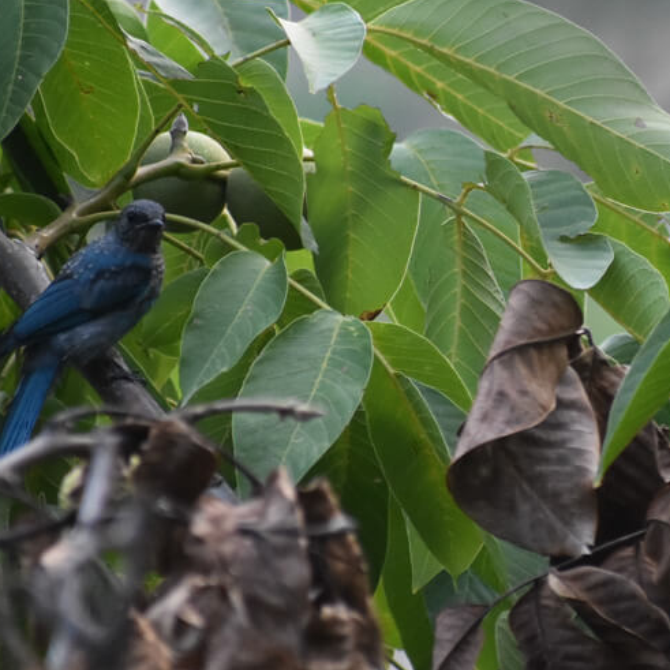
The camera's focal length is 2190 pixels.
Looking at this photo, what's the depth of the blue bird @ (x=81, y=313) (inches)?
~45.5 inches
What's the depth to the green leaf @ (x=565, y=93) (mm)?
~992 millimetres
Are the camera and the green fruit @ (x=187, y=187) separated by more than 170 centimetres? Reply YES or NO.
NO
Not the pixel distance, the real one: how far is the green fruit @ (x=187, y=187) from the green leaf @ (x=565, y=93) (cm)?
~23.6 centimetres
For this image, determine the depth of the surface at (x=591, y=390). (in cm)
~83.7 centimetres
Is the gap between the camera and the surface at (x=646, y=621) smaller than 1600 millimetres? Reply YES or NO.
YES
